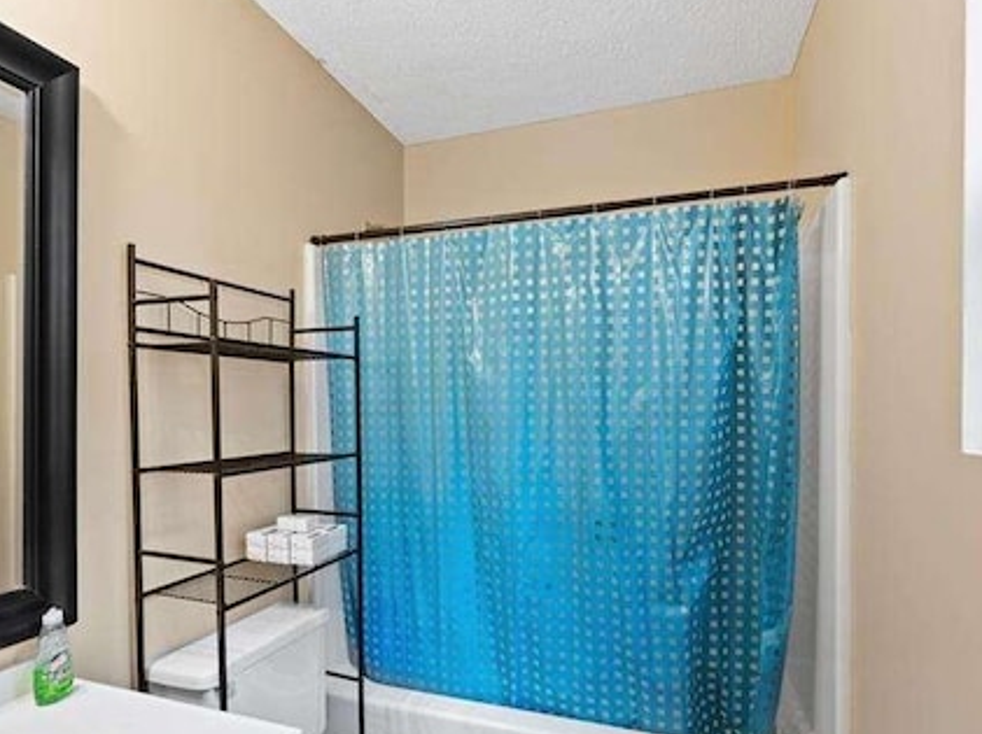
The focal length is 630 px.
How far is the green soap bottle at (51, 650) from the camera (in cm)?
113.1
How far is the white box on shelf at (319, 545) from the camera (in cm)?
171.4
